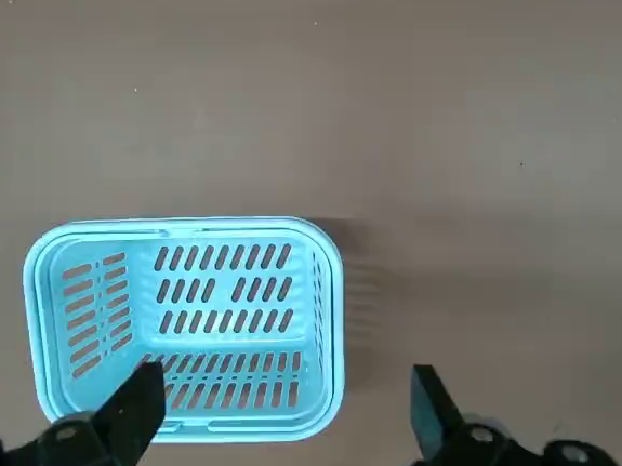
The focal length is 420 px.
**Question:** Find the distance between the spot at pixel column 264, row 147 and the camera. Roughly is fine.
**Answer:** 58cm

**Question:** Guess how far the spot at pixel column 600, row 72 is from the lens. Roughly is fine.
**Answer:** 55cm

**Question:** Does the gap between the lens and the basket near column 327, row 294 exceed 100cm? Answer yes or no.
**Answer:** no

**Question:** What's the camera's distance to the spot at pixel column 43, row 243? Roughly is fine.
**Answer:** 42cm

